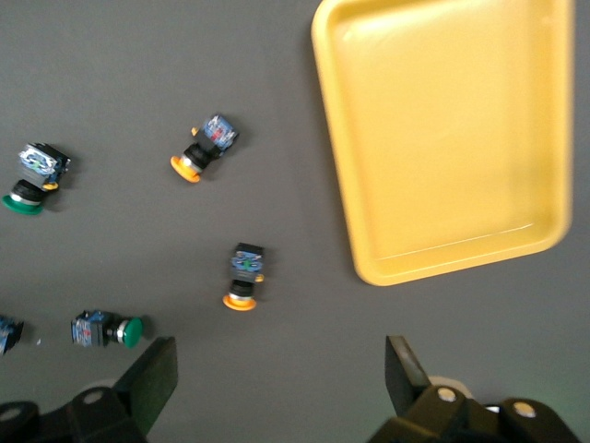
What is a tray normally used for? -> A tray is normally used for holding or carrying items.
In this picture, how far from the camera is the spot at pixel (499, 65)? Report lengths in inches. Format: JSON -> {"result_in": 15.8}
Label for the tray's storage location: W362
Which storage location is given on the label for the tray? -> The storage location given is W362.
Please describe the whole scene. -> A plain grey surface is seen from above, with an empty yellow tray at the upper right. Several small dark objects, some with green ends and others with orange ends, are scattered on the left and towards the centre. Two black gripper fingers extend into view from the bottom edge.
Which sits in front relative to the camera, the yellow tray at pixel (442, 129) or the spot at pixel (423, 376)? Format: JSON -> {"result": "spot at pixel (423, 376)"}
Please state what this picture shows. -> The picture shows a yellow tray and several small objects with black bodies and coloured round ends on a grey surface, with dark gripper parts at the bottom edge.
